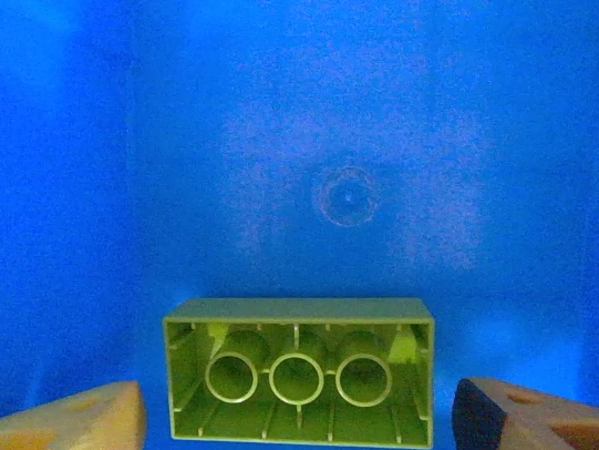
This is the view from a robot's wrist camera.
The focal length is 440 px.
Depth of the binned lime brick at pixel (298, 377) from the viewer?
10.7 cm

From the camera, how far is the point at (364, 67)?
11.8 cm

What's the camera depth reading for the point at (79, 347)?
10.7 cm

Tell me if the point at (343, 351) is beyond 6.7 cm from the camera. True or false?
true

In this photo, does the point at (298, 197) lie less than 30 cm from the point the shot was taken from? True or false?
true

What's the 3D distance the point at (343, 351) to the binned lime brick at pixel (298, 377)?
1.4 cm

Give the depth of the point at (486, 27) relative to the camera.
11.4 cm

